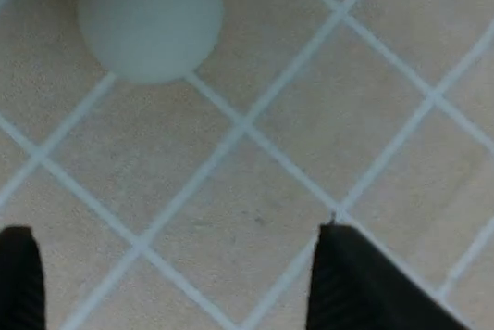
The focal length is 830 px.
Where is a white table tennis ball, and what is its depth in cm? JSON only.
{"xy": [152, 0], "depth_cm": 21.4}
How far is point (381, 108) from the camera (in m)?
0.257
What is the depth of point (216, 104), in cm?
24.8
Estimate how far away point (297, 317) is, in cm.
24.4
